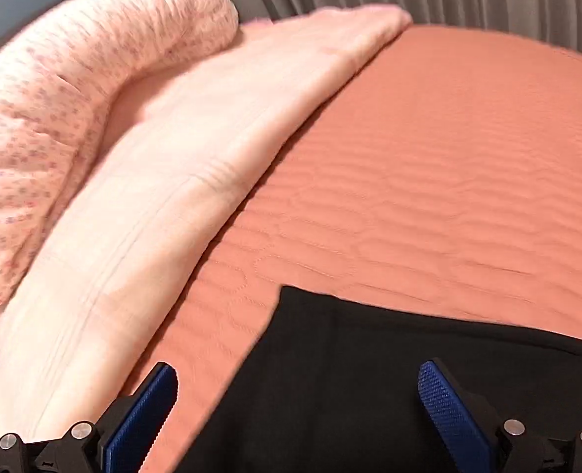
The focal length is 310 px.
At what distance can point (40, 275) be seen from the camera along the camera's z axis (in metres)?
0.26

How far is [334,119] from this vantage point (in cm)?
33.7

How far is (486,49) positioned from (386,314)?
2.020 ft

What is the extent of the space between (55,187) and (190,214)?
284 mm

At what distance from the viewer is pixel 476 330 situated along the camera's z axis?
0.13 meters

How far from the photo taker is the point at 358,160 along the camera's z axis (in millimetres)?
268

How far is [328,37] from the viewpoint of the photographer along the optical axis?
470mm

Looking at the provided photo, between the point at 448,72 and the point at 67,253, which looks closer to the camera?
the point at 67,253

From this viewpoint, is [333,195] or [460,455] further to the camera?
[333,195]

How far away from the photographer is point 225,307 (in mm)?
202

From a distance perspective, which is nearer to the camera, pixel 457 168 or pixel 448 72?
pixel 457 168

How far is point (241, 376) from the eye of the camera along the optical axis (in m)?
0.16

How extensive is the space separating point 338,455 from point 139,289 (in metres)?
0.17

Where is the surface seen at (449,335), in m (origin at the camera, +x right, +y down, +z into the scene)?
(0.083, 0.050, 0.139)

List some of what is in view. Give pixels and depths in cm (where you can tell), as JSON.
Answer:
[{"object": "pale pink folded blanket", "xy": [180, 185], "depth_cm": 25.4}, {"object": "salmon quilted bedspread", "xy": [472, 185], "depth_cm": 20.8}, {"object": "floral pink pillow", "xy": [52, 120]}]

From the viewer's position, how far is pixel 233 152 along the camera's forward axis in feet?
0.91

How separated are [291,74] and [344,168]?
19.1cm

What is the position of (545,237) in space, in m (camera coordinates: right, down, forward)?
(0.174, -0.007, 0.158)
